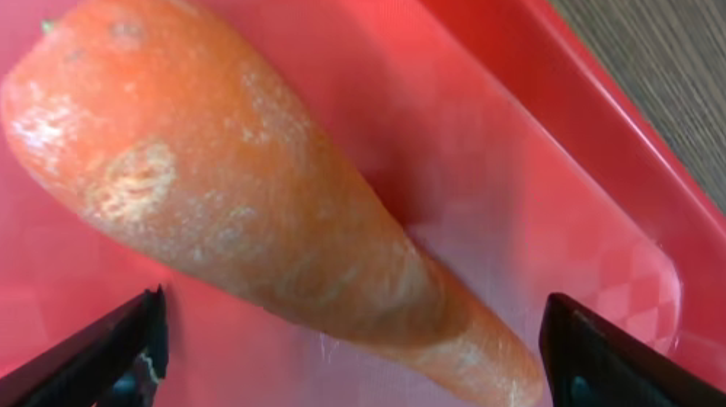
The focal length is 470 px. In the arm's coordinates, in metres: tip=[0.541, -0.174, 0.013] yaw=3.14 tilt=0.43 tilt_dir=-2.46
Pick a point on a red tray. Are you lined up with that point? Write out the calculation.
Red tray: pixel (512, 159)
Going straight down, the gripper lands at: (352, 318)
Offset right in the image ≈ 0.049 m
Offset up in the image ≈ 0.026 m
Image right, in the arm's axes = (cos(yaw), sin(yaw)) = (cos(3.14), sin(3.14)) = (-1.000, 0.002)
Image up, in the arm's axes = (-sin(yaw), cos(yaw)) = (-0.002, -1.000)
Move = offset right × image right + offset up × image up = 0.049 × (-1.000, 0.002) + 0.026 × (-0.002, -1.000) = (-0.049, -0.026) m
New position = tip + move = (0.541, -0.174) + (-0.049, -0.026) = (0.492, -0.200) m
Distance to move = √((-0.049)² + (-0.026)²) = 0.055 m
Lined up (within 0.02 m)? 0.055 ≥ 0.02, so no
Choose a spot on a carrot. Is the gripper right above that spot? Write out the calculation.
Carrot: pixel (160, 130)
Going straight down, the gripper lands at: (352, 318)
Offset right in the image ≈ -0.032 m
Offset up in the image ≈ 0.042 m
Image right, in the arm's axes = (cos(yaw), sin(yaw)) = (cos(3.14), sin(3.14)) = (-1.000, 0.002)
Image up, in the arm's axes = (-sin(yaw), cos(yaw)) = (-0.002, -1.000)
Move = offset right × image right + offset up × image up = -0.032 × (-1.000, 0.002) + 0.042 × (-0.002, -1.000) = (0.032, -0.042) m
New position = tip + move = (0.541, -0.174) + (0.032, -0.042) = (0.573, -0.216) m
Distance to move = √(0.032² + (-0.042)²) = 0.053 m
Lined up (within 0.02 m)? 0.053 ≥ 0.02, so no
